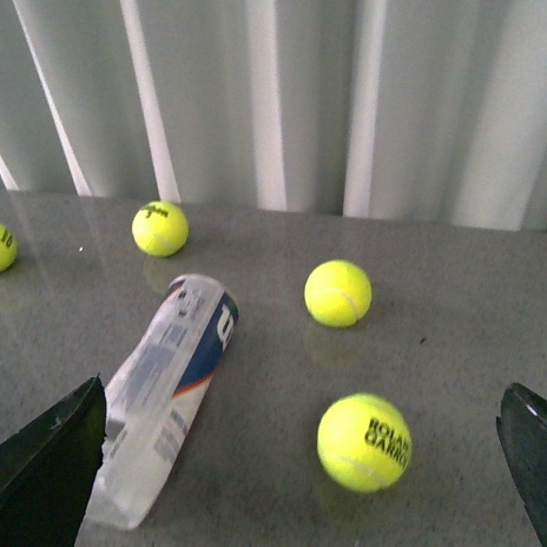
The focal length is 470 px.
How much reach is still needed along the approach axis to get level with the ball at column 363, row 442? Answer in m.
0.140
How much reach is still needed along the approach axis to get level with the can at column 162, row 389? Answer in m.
0.193
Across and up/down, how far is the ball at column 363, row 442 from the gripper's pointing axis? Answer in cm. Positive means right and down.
6.1, 17.2
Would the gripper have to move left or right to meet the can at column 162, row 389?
left
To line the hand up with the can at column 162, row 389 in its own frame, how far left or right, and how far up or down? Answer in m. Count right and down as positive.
-0.081, 0.174
